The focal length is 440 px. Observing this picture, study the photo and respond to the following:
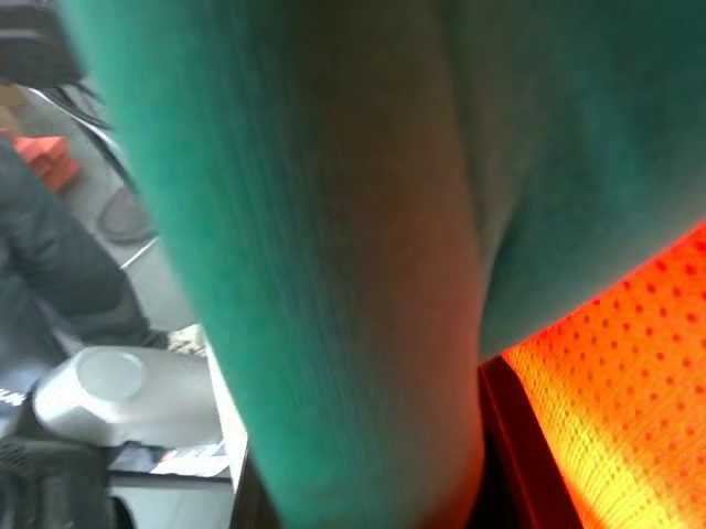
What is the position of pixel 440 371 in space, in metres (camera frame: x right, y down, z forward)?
(0.011, 0.013, 0.053)

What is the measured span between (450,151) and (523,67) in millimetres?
15

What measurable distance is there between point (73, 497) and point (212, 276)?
322 millimetres

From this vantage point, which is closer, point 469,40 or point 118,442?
point 469,40

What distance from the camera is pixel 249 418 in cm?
5.6

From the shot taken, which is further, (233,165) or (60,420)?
(60,420)

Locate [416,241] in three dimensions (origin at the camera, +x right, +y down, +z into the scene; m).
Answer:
(0.008, -0.002, 0.049)

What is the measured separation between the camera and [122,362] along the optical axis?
14.20 inches

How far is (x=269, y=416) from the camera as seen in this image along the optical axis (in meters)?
0.054

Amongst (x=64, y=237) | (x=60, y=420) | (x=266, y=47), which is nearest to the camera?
(x=266, y=47)

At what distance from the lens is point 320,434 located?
52 millimetres

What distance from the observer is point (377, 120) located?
49 mm

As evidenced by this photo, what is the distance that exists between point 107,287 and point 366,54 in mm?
980

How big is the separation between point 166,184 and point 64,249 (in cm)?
89.3

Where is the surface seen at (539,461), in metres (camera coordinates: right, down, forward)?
(0.027, 0.027, 0.060)

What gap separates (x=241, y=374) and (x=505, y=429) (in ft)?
0.122

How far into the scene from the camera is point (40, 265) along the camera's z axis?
75.5 centimetres

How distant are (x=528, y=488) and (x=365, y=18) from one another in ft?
0.199

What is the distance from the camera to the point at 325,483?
0.055m

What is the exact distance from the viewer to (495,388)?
65mm

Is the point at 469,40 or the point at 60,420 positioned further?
the point at 60,420

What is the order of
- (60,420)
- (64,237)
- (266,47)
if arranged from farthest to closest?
(64,237) → (60,420) → (266,47)

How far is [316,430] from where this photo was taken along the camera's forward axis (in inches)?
2.06
